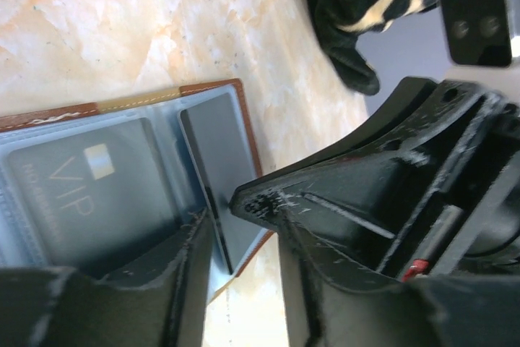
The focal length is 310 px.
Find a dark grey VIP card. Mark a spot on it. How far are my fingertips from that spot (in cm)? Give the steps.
Where the fingertips would meet: at (244, 214), depth ≈ 14.9 cm
Dark grey VIP card: at (89, 175), depth ≈ 11.3 cm
Ahead = object depth − fingertip depth = 11.3 − 14.9 = -3.6 cm
Right of the fingertips ≈ -5.6 cm
Down from the fingertips ≈ -1.9 cm
Total distance = √(ahead² + right² + down²) = √((-3.6)² + (-5.6)² + (-1.9)²) = 6.9 cm
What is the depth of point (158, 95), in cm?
14.5
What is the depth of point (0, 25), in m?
0.097
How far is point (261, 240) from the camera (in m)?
0.204
